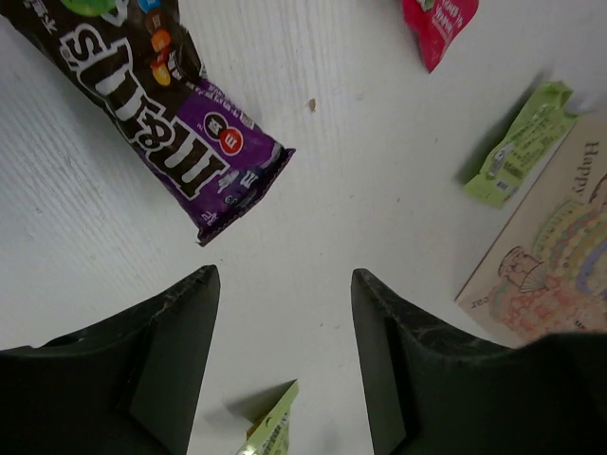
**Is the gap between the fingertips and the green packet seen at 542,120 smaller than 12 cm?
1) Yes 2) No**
2)

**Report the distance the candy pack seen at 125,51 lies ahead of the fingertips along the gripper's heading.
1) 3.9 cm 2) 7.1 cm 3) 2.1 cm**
1)

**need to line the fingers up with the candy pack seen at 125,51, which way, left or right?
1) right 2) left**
2)

